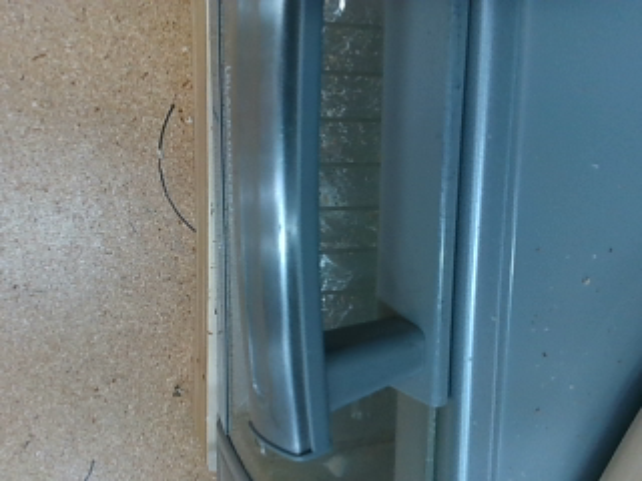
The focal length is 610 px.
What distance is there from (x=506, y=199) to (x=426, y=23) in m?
0.046

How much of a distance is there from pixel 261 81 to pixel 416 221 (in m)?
0.057

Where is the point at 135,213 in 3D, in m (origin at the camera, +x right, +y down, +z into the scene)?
(-0.114, -0.014, 0.359)

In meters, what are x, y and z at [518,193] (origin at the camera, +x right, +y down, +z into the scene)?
(0.045, -0.011, 0.148)

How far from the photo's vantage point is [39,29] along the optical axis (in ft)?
1.067

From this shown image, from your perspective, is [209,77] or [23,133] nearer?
[209,77]

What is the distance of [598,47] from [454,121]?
0.128ft

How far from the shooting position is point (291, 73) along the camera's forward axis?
0.114m

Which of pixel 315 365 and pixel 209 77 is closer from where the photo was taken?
pixel 315 365

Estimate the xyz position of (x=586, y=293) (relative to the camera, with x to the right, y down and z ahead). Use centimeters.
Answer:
(6.6, 1.4, 15.9)

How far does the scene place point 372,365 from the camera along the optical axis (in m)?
0.144

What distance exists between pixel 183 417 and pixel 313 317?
0.976 ft

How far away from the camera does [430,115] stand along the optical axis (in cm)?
14.8

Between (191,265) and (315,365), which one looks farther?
(191,265)

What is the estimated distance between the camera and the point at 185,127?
1.177 feet

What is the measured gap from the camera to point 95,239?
0.355m

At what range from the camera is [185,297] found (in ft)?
1.239

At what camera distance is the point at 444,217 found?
5.88 inches

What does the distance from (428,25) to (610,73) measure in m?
0.046

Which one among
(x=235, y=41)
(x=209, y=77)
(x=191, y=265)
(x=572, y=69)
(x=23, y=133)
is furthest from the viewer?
(x=191, y=265)

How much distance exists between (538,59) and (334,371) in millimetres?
86

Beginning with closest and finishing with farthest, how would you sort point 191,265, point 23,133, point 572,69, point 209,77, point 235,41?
point 235,41
point 572,69
point 209,77
point 23,133
point 191,265

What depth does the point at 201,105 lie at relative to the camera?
13.27 inches
